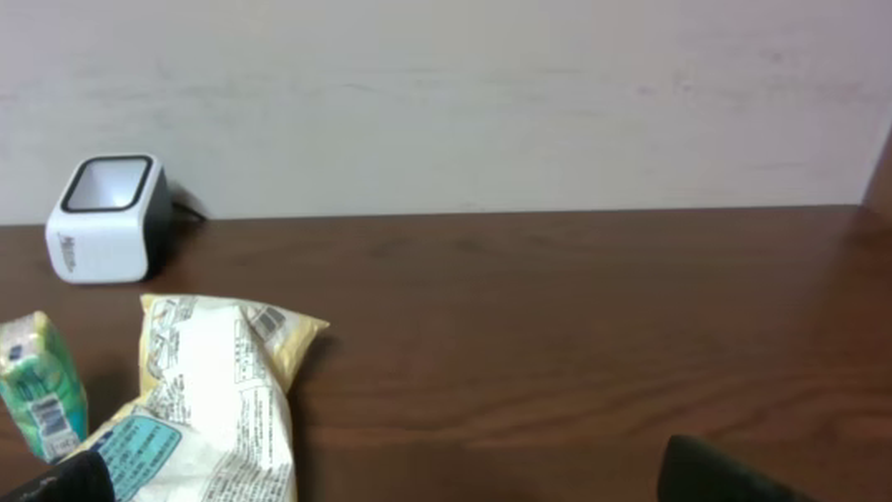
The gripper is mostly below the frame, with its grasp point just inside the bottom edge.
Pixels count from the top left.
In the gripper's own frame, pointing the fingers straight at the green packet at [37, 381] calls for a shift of 18.0 centimeters to the left and 8.8 centimeters down.
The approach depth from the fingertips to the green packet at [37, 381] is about 16.8 centimeters.
